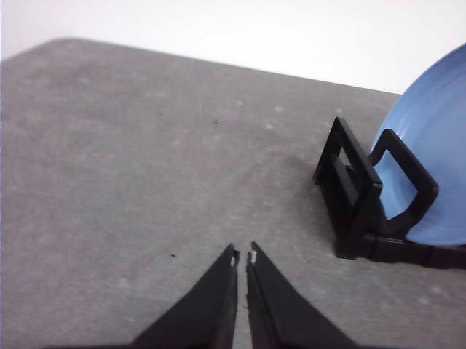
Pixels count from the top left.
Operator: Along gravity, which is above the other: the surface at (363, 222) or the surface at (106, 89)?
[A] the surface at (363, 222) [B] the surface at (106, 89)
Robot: [A]
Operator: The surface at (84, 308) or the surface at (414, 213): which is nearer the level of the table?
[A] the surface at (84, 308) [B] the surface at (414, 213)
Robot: [A]
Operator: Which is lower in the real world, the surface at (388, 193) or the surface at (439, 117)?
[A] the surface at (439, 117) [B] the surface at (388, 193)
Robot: [B]
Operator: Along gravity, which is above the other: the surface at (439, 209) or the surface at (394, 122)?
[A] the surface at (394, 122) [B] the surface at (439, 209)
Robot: [A]
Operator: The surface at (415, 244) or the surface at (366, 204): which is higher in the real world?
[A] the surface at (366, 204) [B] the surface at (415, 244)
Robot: [A]
